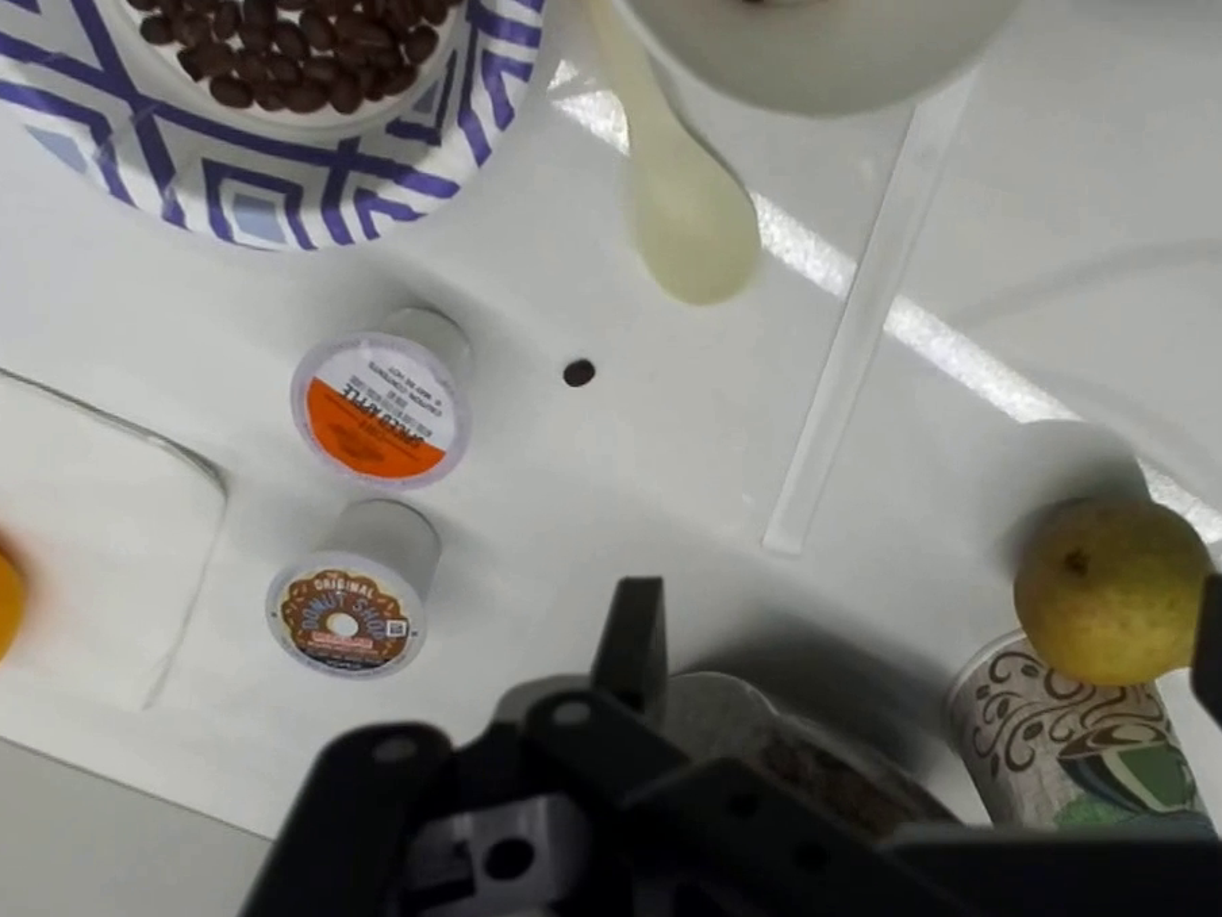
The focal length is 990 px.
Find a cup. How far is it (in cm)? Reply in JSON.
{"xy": [1063, 741], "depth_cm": 35.0}
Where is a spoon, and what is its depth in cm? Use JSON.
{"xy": [696, 227], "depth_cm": 30.8}
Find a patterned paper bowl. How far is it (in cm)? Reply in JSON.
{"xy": [264, 184], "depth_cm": 27.4}
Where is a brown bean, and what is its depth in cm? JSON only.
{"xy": [234, 96], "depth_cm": 28.2}
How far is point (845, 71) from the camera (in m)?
0.199
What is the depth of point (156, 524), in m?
0.352
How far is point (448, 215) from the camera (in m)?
0.305
